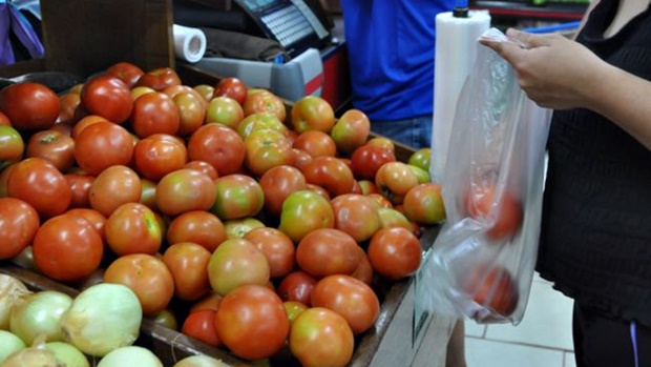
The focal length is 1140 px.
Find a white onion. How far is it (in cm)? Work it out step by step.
Position in the image: (103, 319)
Edges: (63, 338), (139, 302)
Size in the image = √((139 − 63)² + (338 − 302)²) = 84 px
True size ≈ 8.4 cm
Distance = focal length × true size ÷ size in the image = 1140 × 8.4 ÷ 84 = 114.0 cm
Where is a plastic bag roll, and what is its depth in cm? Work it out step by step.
Position in the image: (450, 76)
Edges: (432, 179), (471, 11)
Size in the image = √((471 − 432)² + (179 − 11)²) = 172 px
True size ≈ 25.3 cm
Distance = focal length × true size ÷ size in the image = 1140 × 25.3 ÷ 172 = 167.7 cm
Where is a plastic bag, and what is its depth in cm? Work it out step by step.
Position in the image: (489, 199)
Edges: (475, 319), (506, 39)
Size in the image = √((506 − 475)² + (319 − 39)²) = 282 px
True size ≈ 34.3 cm
Distance = focal length × true size ÷ size in the image = 1140 × 34.3 ÷ 282 = 138.7 cm
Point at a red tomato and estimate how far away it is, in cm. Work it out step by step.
Position in the image: (252, 322)
Edges: (232, 290), (273, 353)
Size in the image = √((273 − 232)² + (353 − 290)²) = 75 px
True size ≈ 7.7 cm
Distance = focal length × true size ÷ size in the image = 1140 × 7.7 ÷ 75 = 117.0 cm
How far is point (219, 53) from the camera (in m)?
2.022
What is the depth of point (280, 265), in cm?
133.4
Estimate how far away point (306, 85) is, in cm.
200.5
